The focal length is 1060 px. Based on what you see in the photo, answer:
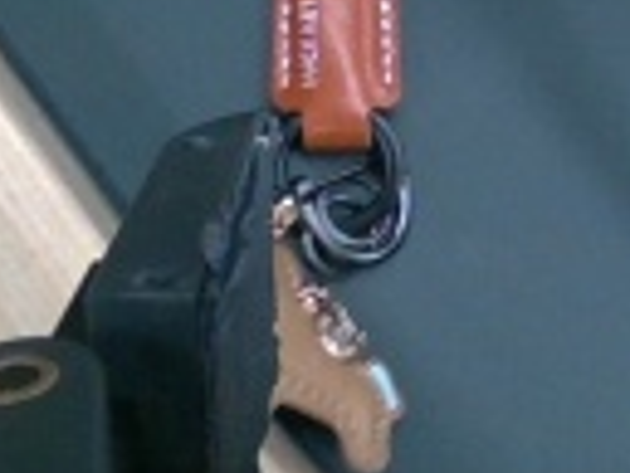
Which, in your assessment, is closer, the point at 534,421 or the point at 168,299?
the point at 168,299

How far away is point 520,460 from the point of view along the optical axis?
0.688ft

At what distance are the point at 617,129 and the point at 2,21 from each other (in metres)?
0.130

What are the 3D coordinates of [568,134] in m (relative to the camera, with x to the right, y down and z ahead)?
(0.053, -0.022, 0.218)

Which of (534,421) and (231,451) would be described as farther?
(534,421)

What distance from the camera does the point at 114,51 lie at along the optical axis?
0.722 feet

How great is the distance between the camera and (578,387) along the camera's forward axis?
0.212m

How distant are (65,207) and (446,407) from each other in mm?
85

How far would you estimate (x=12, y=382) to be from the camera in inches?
2.88

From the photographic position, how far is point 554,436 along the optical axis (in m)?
0.210

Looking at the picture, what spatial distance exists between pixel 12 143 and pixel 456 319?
0.315ft

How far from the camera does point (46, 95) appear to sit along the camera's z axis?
0.700ft

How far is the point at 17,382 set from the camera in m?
0.073

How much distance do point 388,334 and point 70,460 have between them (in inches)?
5.92

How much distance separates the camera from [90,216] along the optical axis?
0.215 m

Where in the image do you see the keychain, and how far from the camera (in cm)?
[324, 41], 21.1 cm

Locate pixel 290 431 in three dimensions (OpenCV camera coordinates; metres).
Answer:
(-0.004, 0.037, 0.207)
